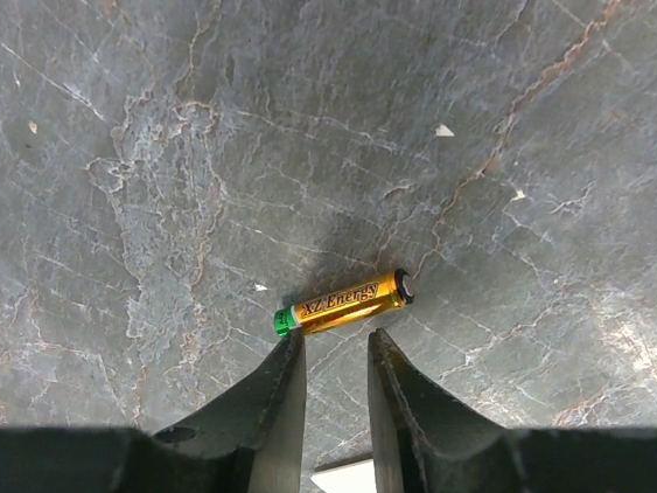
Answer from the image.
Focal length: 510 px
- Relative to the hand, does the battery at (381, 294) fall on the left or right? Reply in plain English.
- Right for the battery at (381, 294).
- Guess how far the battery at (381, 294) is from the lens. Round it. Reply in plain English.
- Depth: 14 cm.
